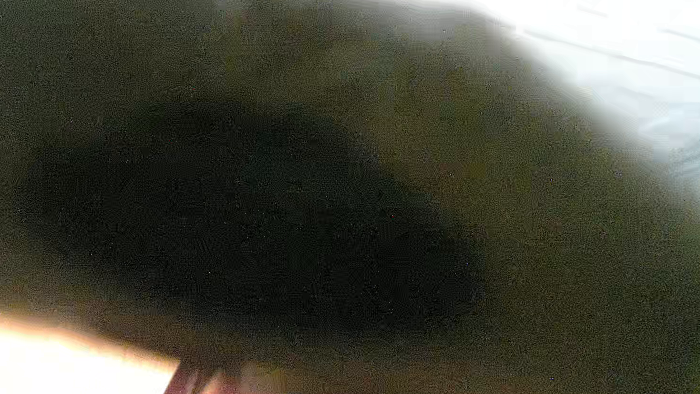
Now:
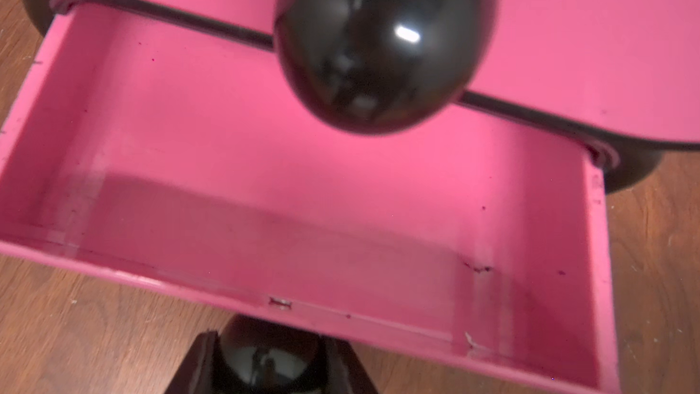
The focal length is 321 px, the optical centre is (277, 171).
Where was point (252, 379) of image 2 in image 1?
moved
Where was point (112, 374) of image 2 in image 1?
out of view
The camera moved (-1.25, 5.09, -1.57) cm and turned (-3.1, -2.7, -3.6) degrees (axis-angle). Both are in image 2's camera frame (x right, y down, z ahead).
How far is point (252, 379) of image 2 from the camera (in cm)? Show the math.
In image 1: it moved, so can't triangulate
Estimated depth ≈ 7.6 cm
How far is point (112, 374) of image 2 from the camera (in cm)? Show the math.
In image 1: out of view, so can't triangulate
Estimated depth ≈ 16.3 cm
